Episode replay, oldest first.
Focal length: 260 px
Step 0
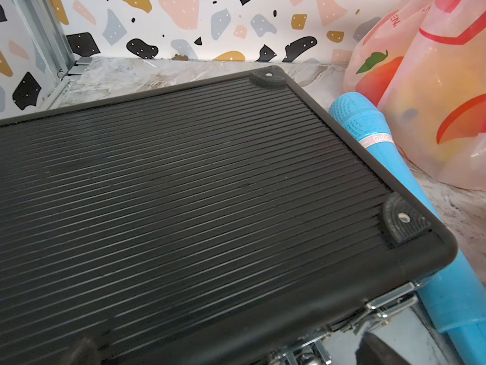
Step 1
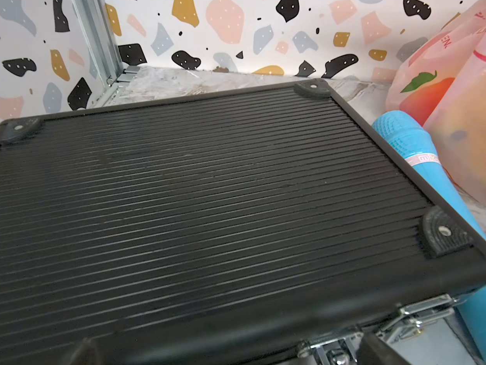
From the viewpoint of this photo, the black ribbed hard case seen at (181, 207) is 15.3 cm away.
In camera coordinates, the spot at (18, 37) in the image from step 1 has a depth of 31.0 cm.
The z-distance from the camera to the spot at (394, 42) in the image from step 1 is 39.8 cm.
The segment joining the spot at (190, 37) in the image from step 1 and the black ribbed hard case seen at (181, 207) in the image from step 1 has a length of 34.0 cm.
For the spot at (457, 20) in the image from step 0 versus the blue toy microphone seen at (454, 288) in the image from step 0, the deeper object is the spot at (457, 20) in the image from step 0.
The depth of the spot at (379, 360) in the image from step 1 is 7.7 cm.
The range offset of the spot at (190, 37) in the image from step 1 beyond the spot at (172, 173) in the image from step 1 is 23.7 cm.
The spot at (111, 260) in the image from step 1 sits 12.8 cm from the camera.
